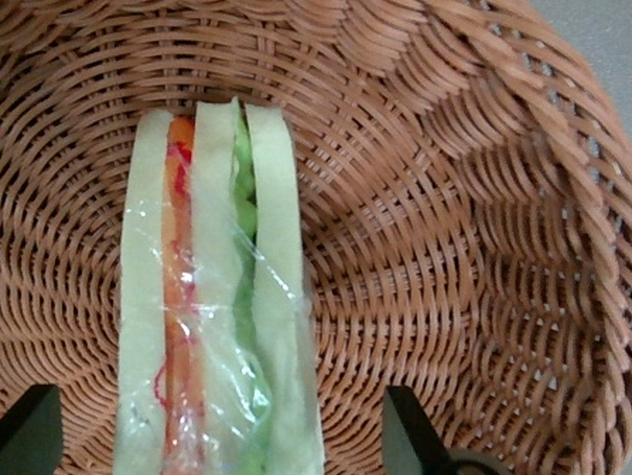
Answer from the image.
Could you estimate how far point [393, 106] is from the camera?
Answer: approximately 18.4 cm
Depth of point [515, 167] from the viewer?
Answer: approximately 16.2 cm
What's the 3D distance point [393, 106] to point [515, 167]?
Answer: approximately 4.5 cm
Is the distance from the camera to point [405, 133] greater than the distance to point [43, 358]? Reply YES or NO.
Answer: NO
What's the distance from my viewpoint to point [279, 62]?
Answer: approximately 17.6 cm
